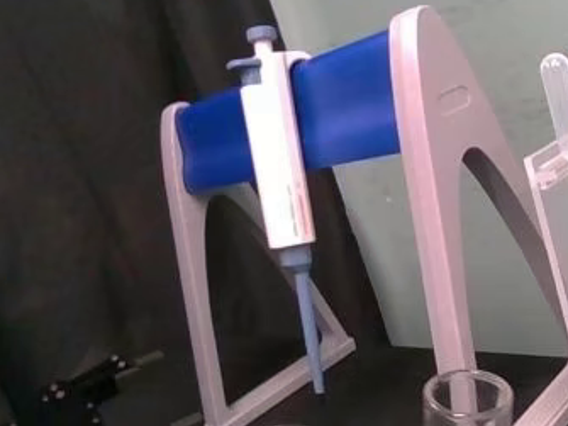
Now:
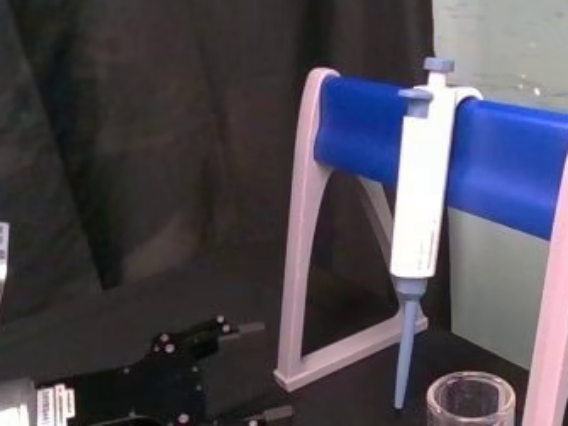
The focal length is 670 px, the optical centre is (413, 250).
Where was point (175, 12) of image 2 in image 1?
[37, 123]
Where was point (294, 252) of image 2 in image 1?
[190, 292]
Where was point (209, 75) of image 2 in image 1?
[86, 177]
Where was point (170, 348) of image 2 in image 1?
[60, 394]
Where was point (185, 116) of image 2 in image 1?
[71, 222]
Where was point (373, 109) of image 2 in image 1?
[223, 115]
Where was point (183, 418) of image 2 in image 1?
out of view
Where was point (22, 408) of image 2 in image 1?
out of view
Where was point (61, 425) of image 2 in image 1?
out of view
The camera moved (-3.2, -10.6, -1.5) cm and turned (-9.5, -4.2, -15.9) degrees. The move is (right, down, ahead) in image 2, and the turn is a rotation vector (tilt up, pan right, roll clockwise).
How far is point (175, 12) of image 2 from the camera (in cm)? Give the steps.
Match in image 1: (37, 123)
Lens distortion: small
With the camera's turn undone = (37, 123) rotated by (9.5, 4.2, 15.9) degrees = (144, -85)
Shift in y = -85 - 12 = -97 px
Pixels from centre = -85 - 250 = -335 px
Depth = (focal length * move down - pixels from centre * move ahead) / shift = (670 * (-10.6) - (-335) * (-1.5)) / (-97) = (-7102 - 502.5) / (-97) = -7604.5 / (-97) = 78.4 cm
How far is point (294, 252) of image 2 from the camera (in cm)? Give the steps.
Match in image 1: (190, 292)
Lens distortion: small
With the camera's turn undone = (190, 292) rotated by (9.5, 4.2, 15.9) degrees = (253, 127)
Shift in y = 127 - 252 = -125 px
Pixels from centre = 127 - 250 = -123 px
Depth = (focal length * move down - pixels from centre * move ahead) / shift = (670 * (-10.6) - (-123) * (-1.5)) / (-125) = (-7102 - 184.5) / (-125) = -7286.5 / (-125) = 58.3 cm
